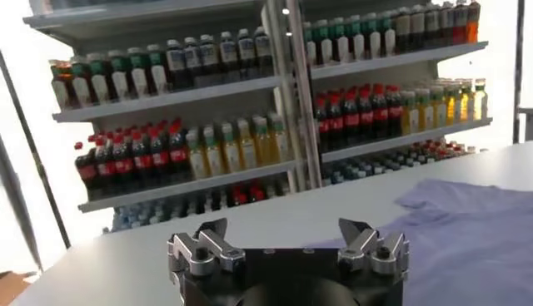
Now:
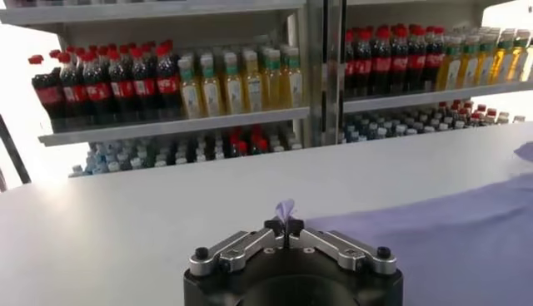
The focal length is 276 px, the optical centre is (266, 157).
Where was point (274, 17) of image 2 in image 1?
[262, 90]
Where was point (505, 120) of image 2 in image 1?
[472, 153]
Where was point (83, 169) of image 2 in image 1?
[110, 230]
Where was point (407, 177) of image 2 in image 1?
[342, 209]
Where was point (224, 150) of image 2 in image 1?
[228, 203]
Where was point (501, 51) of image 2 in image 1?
[452, 98]
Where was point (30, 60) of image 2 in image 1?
[75, 147]
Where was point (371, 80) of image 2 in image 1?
[345, 133]
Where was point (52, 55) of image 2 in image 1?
[89, 140]
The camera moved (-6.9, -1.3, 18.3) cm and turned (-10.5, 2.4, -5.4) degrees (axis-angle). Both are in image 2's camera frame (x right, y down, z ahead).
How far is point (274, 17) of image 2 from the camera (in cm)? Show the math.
In image 1: (262, 90)
Lens distortion: small
Corrected for the turn = (262, 90) rotated by (10.5, -2.4, 5.4) degrees = (259, 33)
Shift in y = 33 − 17 = 16 px
Pixels from centre = 33 − 157 = -124 px
Depth = (focal length × move down − pixels from centre × move ahead) / shift = (276 × (-1.3) − (-124) × 18.3) / 16 = (-358.8 − (-2269.2)) / 16 = 1910.4 / 16 = 119.4 cm
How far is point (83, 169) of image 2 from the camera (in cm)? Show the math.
In image 1: (110, 230)
Lens distortion: small
Corrected for the turn = (110, 230) rotated by (10.5, -2.4, 5.4) degrees = (95, 164)
Shift in x = 95 − 83 = 12 px
Pixels from centre = 95 − 266 = -171 px
Depth = (focal length × move right − pixels from centre × move ahead) / shift = (276 × (-6.9) − (-171) × 18.3) / 12 = (-1904.4 − (-3129.3)) / 12 = 1224.9 / 12 = 102.1 cm
